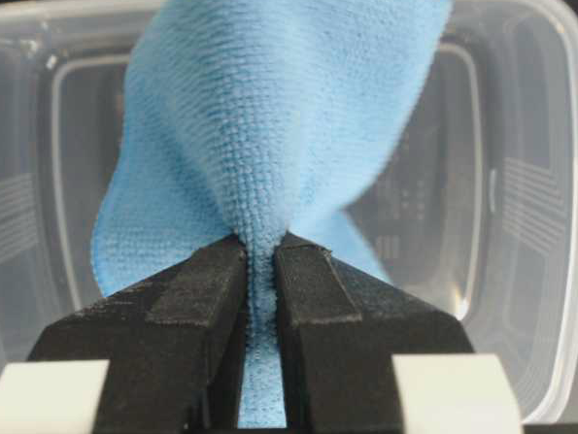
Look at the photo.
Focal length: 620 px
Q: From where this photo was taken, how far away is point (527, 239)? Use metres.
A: It's 0.239 m away.
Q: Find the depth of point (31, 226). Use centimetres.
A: Close to 25.4 cm.
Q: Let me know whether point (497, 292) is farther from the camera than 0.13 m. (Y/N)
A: Y.
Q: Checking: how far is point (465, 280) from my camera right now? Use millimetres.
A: Point (465, 280) sits about 258 mm away.
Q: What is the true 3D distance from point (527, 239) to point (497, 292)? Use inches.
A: approx 1.1 in
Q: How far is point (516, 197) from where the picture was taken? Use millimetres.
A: I'd say 243 mm.
